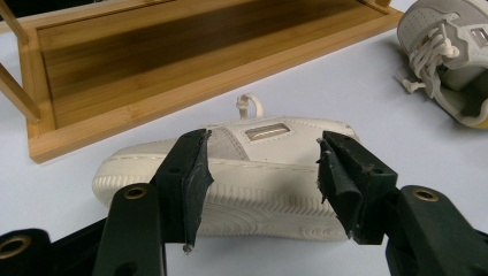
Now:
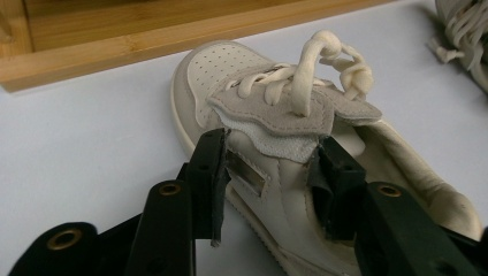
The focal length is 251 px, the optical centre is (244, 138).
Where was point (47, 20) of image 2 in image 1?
[67, 99]
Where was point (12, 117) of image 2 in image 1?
[40, 184]
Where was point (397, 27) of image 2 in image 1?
[366, 63]
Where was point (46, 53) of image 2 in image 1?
[66, 128]
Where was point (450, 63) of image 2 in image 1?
[416, 93]
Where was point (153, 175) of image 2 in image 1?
hidden
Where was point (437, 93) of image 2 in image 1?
[405, 122]
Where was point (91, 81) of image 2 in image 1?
[101, 146]
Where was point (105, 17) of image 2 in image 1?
[111, 91]
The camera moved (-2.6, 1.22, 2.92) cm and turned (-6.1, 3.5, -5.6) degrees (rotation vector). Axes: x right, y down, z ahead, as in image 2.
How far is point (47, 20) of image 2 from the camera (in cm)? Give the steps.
Match in image 1: (67, 99)
Lens distortion: small
With the camera's turn undone = (67, 99) rotated by (6.1, -3.5, 5.6) degrees = (44, 49)
Disparity in y = 49 - 20 = 29 px
Pixels from centre = 49 - 138 = -89 px
Depth = (focal length × move down - pixels from centre × move ahead) / disparity = (251 × 1.22 - (-89) × 2.92) / 29 = (306.22 - (-259.88)) / 29 = 566.1 / 29 = 19.5 cm
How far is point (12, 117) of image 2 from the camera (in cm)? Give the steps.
Match in image 1: (40, 184)
Lens distortion: small
With the camera's turn undone = (40, 184) rotated by (6.1, -3.5, 5.6) degrees = (13, 137)
Disparity in y = 137 - 117 = 20 px
Pixels from centre = 137 - 138 = -1 px
Depth = (focal length × move down - pixels from centre × move ahead) / disparity = (251 × 1.22 - (-1) × 2.92) / 20 = (306.22 - (-2.92)) / 20 = 309.14 / 20 = 15.5 cm
